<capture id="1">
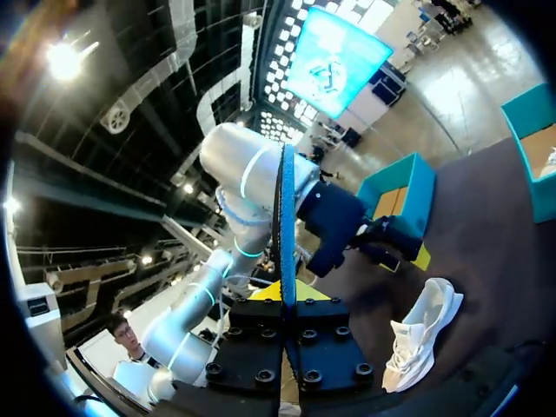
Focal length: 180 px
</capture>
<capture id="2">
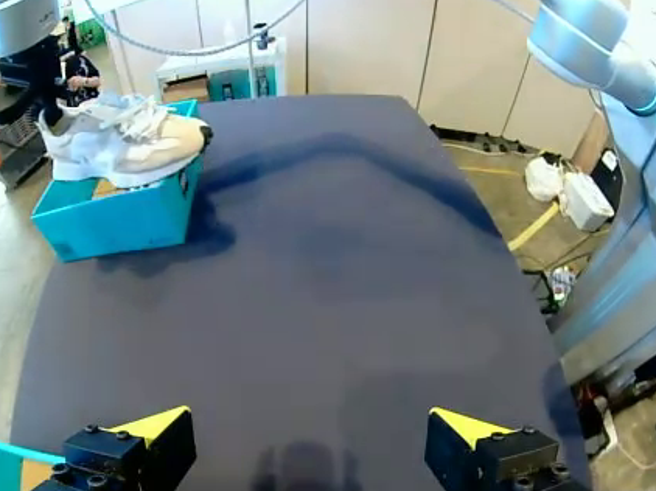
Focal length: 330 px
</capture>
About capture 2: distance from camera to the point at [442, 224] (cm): 65
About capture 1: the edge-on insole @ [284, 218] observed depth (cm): 9
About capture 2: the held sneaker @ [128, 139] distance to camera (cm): 36
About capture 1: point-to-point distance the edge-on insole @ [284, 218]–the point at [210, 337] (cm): 379
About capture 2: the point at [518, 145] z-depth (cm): 245
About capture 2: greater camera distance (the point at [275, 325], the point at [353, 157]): point at [353, 157]
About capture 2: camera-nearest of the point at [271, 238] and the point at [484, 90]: point at [271, 238]
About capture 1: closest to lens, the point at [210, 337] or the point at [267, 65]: point at [210, 337]
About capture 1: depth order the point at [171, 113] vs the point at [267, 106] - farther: point at [267, 106]
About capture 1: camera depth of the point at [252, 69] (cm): 517
